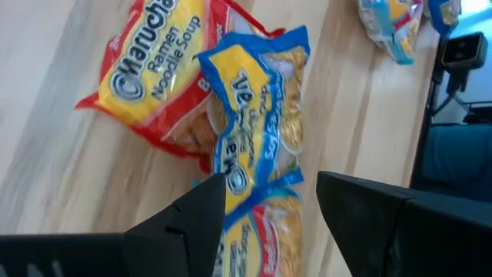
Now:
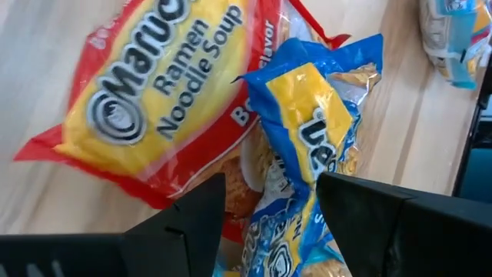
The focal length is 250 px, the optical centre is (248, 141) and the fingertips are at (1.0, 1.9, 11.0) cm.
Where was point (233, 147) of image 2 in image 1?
[201, 105]
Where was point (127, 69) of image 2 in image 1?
[132, 59]
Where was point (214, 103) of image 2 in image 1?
[186, 76]
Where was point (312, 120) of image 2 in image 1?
[239, 78]
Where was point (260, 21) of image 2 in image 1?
[213, 24]
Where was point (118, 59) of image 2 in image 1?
[126, 54]
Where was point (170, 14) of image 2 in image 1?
[155, 24]
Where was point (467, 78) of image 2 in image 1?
[404, 55]
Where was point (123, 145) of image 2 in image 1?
[131, 103]
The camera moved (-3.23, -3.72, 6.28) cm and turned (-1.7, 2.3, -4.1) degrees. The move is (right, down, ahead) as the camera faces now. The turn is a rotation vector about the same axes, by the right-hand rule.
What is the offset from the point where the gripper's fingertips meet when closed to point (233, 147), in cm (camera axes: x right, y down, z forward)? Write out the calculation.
Match in image 1: (201, 105)
Lens distortion: small
Corrected for the turn = (201, 105) rotated by (1.7, -2.3, 4.1) degrees = (193, 93)
Disparity in y = 93 - 147 = -54 px
Pixels from centre = 93 - 141 = -48 px
Depth = (focal length × move down - pixels from centre × move ahead) / disparity = (250 × (-3.72) - (-48) × 6.28) / (-54) = (-930 - (-301.44)) / (-54) = -628.56 / (-54) = 11.6 cm
Right of the camera = (x - centre x) × depth / focal length = (233 - 248) × 11.6 / 250 = -0.7 cm
Down from the camera = (y - centre y) × depth / focal length = (147 - 141) × 11.6 / 250 = 0.3 cm
From the fingertips = (right, down, depth) - fingertips = (-0.7, 0.3, 11.6) - (1.0, 1.9, 11.0) = (-1.7, -1.6, 0.6) cm
Is that point where the fingertips would close? maybe
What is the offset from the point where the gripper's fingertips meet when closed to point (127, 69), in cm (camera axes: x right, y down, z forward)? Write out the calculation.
Match in image 1: (132, 59)
Lens distortion: small
Corrected for the turn = (132, 59) rotated by (1.7, -2.3, 4.1) degrees = (125, 40)
Disparity in y = 40 - 69 = -29 px
Pixels from centre = 40 - 141 = -101 px
Depth = (focal length × move down - pixels from centre × move ahead) / disparity = (250 × (-3.72) - (-101) × 6.28) / (-29) = (-930 - (-634.28)) / (-29) = -295.72 / (-29) = 10.2 cm
Right of the camera = (x - centre x) × depth / focal length = (127 - 248) × 10.2 / 250 = -4.9 cm
Down from the camera = (y - centre y) × depth / focal length = (69 - 141) × 10.2 / 250 = -2.9 cm
From the fingertips = (right, down, depth) - fingertips = (-4.9, -2.9, 10.2) - (1.0, 1.9, 11.0) = (-5.9, -4.8, -0.8) cm
Is that point where the fingertips would close? no
